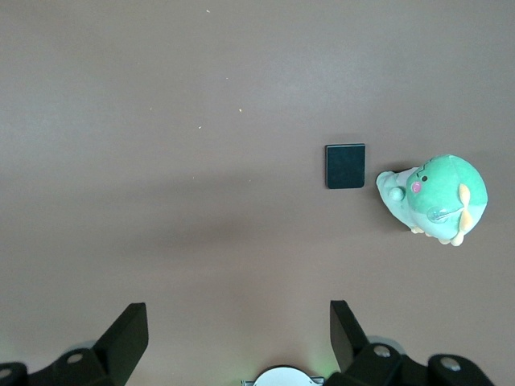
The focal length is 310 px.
The plush dinosaur at 438,197 is to the right of the end effector, true?
a: No
b: Yes
b: Yes

Is the gripper going to be short of the plush dinosaur at 438,197 even after moving 10 centimeters in the direction it points?
a: Yes
b: No
a: Yes

Vertical offset of the plush dinosaur at 438,197 w.r.t. gripper axis, end-effector frame.
a: down by 2.4 centimeters
b: up by 2.4 centimeters
b: up by 2.4 centimeters

